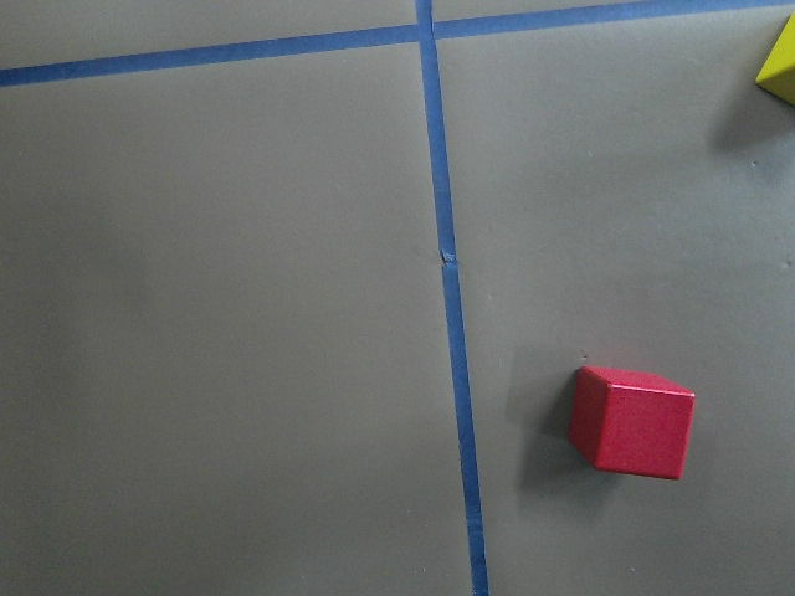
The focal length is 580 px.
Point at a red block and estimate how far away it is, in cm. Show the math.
Pixel: (632, 421)
Edge pixels: (570, 414), (691, 430)
Size in pixels = √((691 − 570)² + (430 − 414)²) = 122 px
Actual size ≈ 6.7 cm
Depth = focal length × actual size ÷ size in pixels = 580 × 6.7 ÷ 122 = 31.9 cm
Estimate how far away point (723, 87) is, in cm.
34.2
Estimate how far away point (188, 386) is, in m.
0.353
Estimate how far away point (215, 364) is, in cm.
35.2
